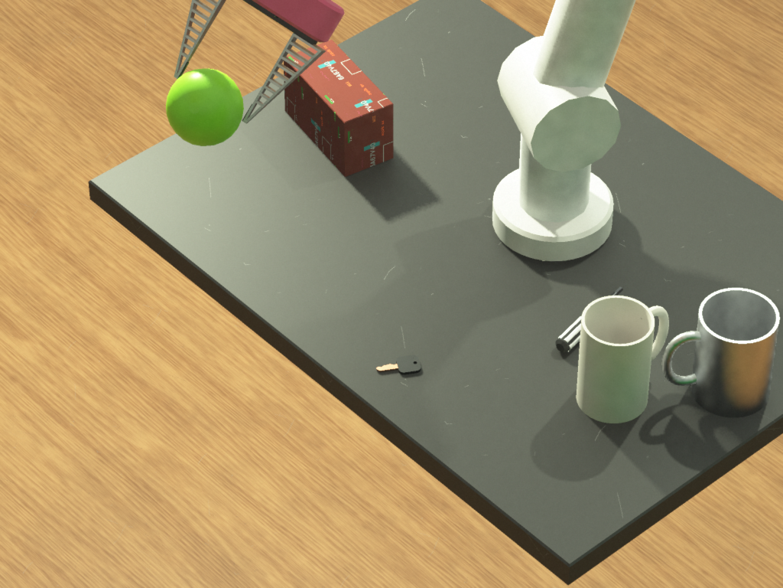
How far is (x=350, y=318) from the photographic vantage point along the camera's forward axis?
294.5 centimetres

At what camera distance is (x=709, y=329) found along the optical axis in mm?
2785

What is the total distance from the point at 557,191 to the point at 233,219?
0.35 m

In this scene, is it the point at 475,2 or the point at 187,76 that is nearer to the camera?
the point at 187,76

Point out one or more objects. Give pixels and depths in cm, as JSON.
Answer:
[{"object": "box", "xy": [341, 110], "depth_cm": 307.0}]

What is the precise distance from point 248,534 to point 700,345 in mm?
1277

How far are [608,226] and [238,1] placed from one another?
192.7cm

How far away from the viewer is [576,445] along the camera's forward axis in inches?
110.78

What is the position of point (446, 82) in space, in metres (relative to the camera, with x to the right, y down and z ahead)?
(0.063, -0.240, 3.230)

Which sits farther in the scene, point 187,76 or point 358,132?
point 358,132

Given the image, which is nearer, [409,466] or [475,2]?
[475,2]

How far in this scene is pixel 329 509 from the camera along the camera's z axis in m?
3.98

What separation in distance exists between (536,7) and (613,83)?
23.8 cm

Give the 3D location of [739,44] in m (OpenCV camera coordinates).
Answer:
(0.581, -0.416, 4.749)

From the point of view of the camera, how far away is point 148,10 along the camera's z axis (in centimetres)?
481.4

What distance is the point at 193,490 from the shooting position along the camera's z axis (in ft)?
13.14

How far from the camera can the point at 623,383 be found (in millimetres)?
2798

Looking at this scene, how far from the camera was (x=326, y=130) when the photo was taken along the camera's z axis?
10.186 feet
